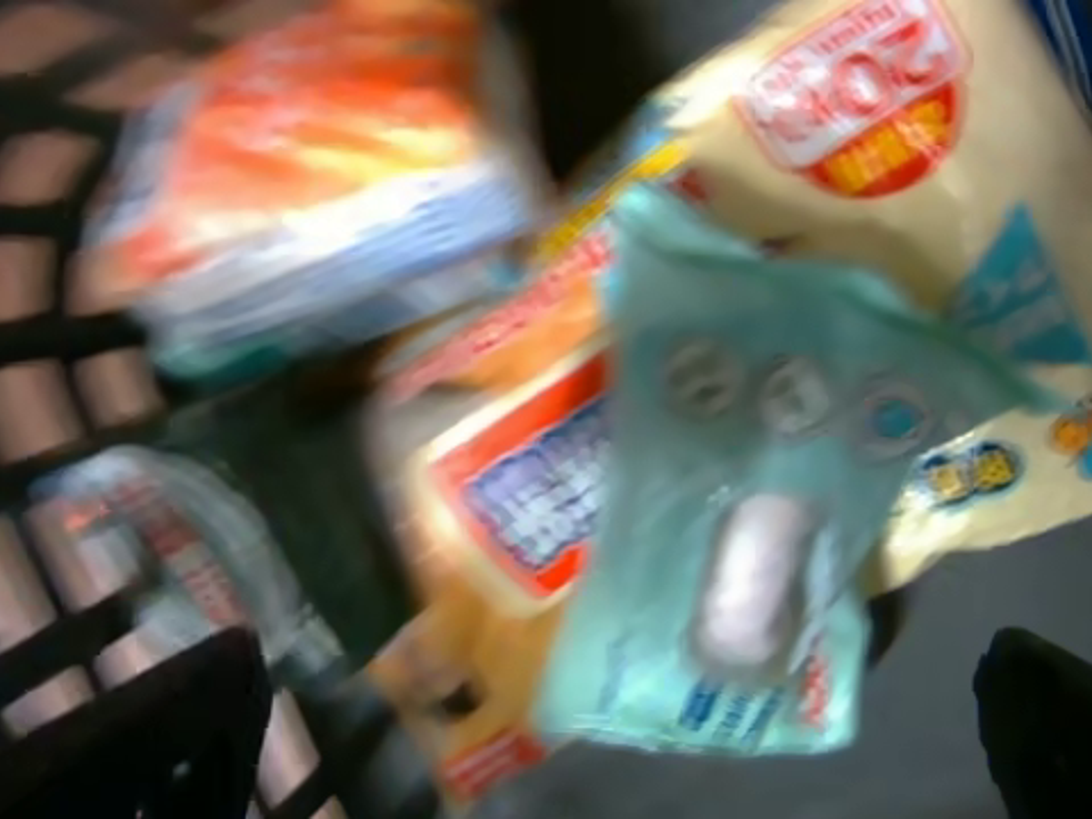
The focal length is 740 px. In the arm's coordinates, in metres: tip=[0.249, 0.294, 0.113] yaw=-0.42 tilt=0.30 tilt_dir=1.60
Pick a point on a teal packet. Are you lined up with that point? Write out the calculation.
Teal packet: pixel (795, 383)
Where the gripper would land: (641, 548)
Error right in the picture ≈ 0.026 m
Error up in the picture ≈ 0.032 m
Picture right, in the arm's axes = (cos(yaw), sin(yaw)) = (cos(-0.42), sin(-0.42)) = (0.913, -0.408)
Picture up, in the arm's axes = (-sin(yaw), cos(yaw)) = (0.408, 0.913)
Move = error right × picture right + error up × picture up = 0.026 × (0.913, -0.408) + 0.032 × (0.408, 0.913) = (0.037, 0.019) m
Goal = tip + move = (0.249, 0.294) + (0.037, 0.019) = (0.286, 0.313) m
Length of the move = √(0.037² + 0.019²) = 0.042 m
Lined up (within 0.02 m)? 0.042 ≥ 0.02, so no
